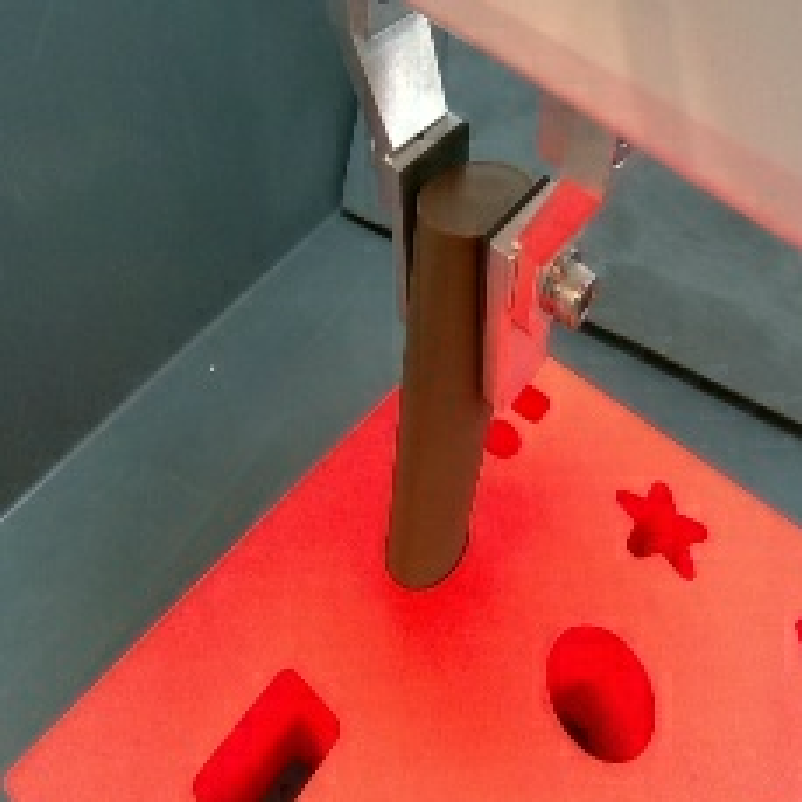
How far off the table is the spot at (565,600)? 0.049 metres
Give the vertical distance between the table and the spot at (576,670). 0.031 metres
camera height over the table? 0.206 metres
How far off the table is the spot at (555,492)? 0.049 metres
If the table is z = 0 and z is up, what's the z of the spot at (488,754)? 0.049 metres
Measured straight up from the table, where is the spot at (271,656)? 0.049 metres
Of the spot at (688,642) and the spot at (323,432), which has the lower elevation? the spot at (323,432)
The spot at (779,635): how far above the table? 0.049 metres
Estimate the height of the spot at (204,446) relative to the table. 0.000 metres
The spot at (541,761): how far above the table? 0.049 metres
